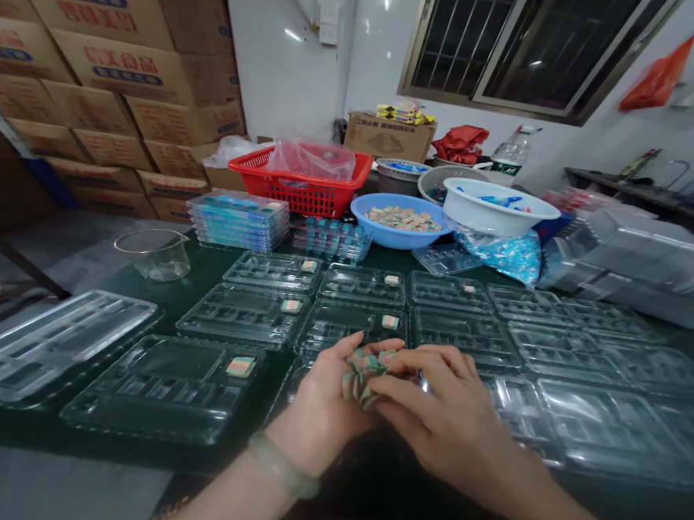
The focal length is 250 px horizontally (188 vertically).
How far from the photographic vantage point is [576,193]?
2.750 ft

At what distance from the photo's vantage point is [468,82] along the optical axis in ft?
4.872

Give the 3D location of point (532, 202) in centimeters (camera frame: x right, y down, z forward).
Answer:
(48.2, -20.0, 59.9)

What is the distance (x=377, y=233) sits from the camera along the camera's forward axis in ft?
1.859

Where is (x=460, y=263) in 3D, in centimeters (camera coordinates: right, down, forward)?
(29.6, 1.0, 62.9)

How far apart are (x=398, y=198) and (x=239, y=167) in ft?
1.308

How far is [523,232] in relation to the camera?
0.529 m

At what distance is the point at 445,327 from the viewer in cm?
40.1

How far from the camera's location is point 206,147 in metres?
1.294

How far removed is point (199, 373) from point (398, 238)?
0.456 m

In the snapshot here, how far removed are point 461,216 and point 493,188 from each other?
0.193m

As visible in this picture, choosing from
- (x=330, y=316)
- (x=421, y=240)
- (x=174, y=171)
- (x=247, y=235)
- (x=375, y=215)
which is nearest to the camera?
(x=330, y=316)

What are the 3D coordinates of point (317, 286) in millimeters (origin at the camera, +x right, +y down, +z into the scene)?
(-50, 61, 447)

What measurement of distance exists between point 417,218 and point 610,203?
2.051 feet

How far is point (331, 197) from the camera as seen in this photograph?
65.8cm

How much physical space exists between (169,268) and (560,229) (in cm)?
92.9

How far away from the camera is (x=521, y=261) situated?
536mm

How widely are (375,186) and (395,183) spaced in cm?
7.5

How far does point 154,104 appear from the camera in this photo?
1.144 meters

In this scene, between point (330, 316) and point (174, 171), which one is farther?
point (174, 171)

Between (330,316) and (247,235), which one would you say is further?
(247,235)

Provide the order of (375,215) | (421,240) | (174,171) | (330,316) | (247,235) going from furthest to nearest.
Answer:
(174,171) > (375,215) > (421,240) > (247,235) > (330,316)

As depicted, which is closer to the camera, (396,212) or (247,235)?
(247,235)
